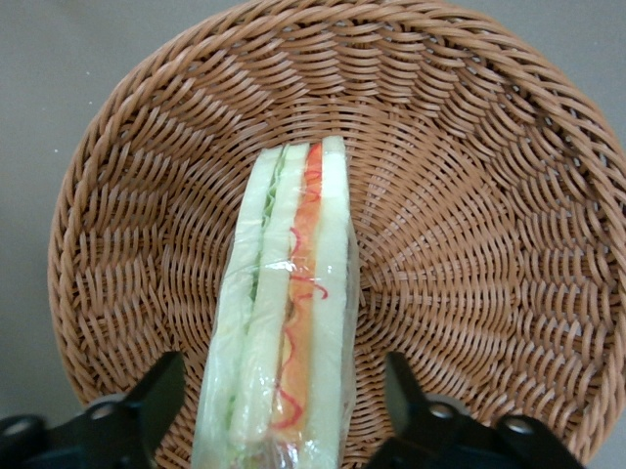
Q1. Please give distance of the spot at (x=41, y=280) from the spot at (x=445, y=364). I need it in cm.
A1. Approximately 26.9 cm

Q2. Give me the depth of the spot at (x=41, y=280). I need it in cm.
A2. Approximately 25.5 cm

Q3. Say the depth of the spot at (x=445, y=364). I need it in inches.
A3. Approximately 9.0 in

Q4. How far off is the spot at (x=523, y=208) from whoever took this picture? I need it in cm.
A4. Approximately 20.4 cm

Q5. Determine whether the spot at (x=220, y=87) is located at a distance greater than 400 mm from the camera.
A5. No

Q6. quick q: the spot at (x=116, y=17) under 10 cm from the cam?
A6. No

